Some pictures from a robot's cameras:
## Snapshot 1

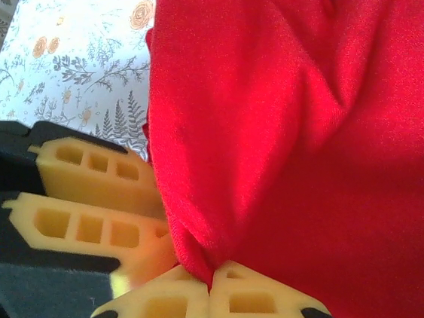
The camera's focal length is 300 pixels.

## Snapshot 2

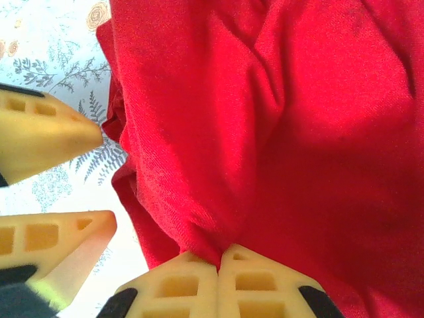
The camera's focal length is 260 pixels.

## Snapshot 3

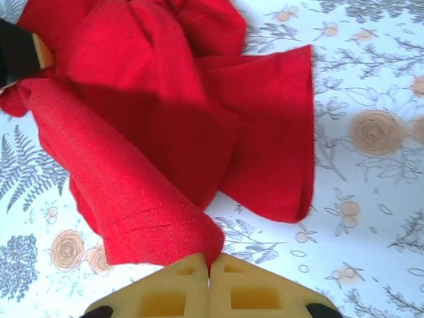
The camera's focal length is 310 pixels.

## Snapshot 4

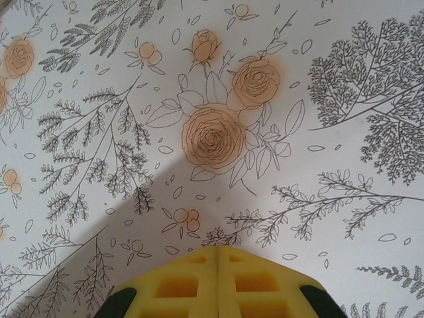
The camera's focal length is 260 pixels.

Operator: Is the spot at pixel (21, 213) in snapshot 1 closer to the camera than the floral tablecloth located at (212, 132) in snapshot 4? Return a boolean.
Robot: True
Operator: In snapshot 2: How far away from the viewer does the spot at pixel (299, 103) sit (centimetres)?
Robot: 15 centimetres
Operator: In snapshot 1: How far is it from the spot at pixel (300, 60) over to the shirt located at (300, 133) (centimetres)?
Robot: 4 centimetres
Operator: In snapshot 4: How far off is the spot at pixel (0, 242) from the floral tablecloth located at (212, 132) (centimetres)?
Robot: 18 centimetres
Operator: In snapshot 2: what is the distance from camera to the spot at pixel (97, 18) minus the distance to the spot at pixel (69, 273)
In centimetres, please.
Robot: 20 centimetres
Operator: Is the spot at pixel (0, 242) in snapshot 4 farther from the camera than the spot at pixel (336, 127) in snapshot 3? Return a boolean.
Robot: False
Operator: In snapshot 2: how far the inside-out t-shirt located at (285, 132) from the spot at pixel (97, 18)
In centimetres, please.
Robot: 27 centimetres
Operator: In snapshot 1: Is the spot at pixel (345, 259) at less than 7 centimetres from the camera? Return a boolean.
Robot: False
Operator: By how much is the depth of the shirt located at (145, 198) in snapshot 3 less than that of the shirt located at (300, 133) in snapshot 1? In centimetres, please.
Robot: 3 centimetres
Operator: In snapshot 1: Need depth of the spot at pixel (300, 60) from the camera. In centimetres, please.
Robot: 16 centimetres
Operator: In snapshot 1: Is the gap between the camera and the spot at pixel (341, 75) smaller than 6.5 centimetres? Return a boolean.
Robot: False
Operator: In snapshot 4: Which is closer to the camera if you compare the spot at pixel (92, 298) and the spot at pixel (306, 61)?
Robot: The spot at pixel (306, 61)
